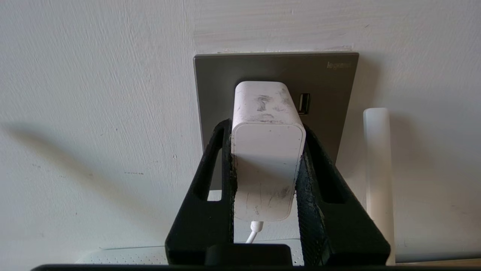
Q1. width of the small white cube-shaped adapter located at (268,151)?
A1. About 3.0 centimeters across.

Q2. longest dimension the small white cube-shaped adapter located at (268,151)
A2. Around 7.1 centimeters, longest side.

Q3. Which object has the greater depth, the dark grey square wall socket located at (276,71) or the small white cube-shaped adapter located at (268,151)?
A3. That would be the dark grey square wall socket.

